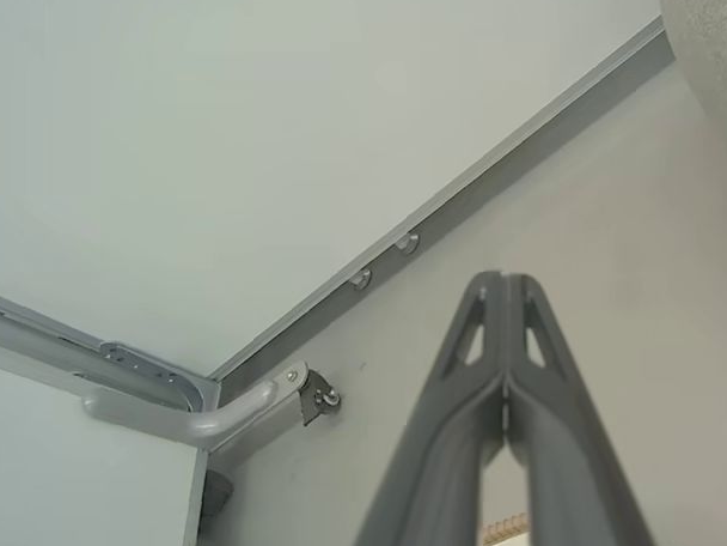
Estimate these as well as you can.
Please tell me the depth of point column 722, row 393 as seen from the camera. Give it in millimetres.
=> 455 millimetres
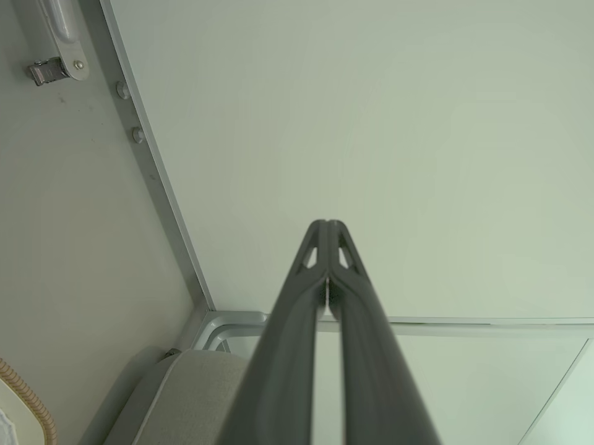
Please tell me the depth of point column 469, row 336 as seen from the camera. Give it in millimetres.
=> 838 millimetres
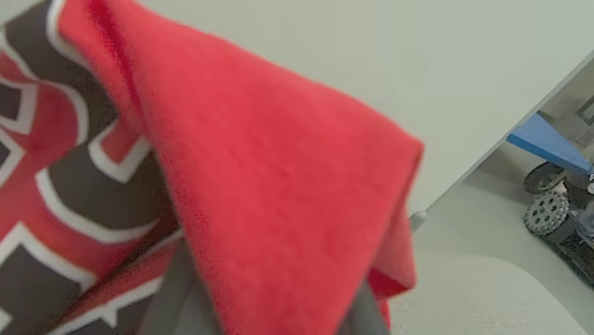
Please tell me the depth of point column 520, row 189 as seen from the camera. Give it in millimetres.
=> 2851 millimetres
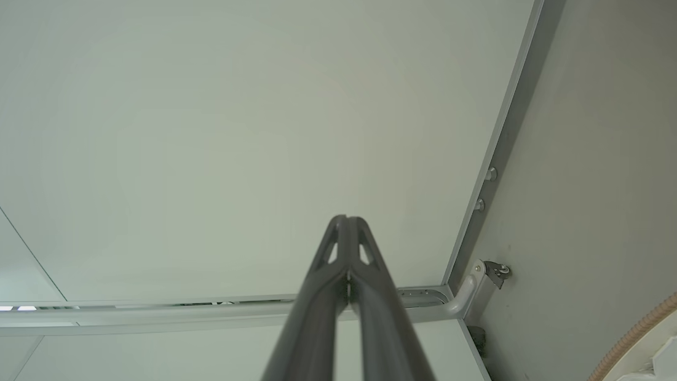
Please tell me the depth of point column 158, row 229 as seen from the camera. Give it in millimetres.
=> 731 millimetres
